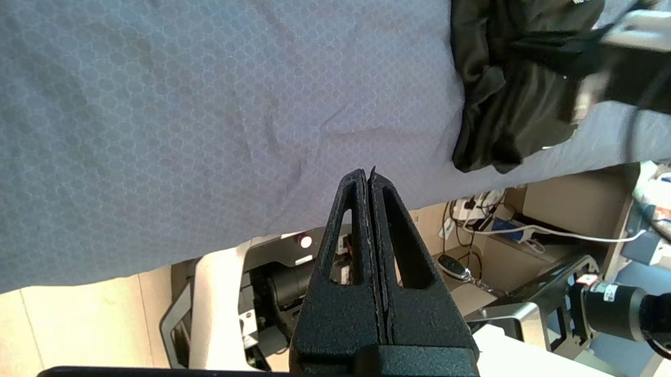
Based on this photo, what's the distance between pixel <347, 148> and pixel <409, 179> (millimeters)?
101
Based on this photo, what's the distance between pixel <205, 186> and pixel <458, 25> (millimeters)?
259
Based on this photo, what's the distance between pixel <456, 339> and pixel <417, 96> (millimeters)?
271
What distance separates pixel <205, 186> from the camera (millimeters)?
235
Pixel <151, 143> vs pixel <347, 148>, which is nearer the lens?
pixel <151, 143>
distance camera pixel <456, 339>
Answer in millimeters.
71
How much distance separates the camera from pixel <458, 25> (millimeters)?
306
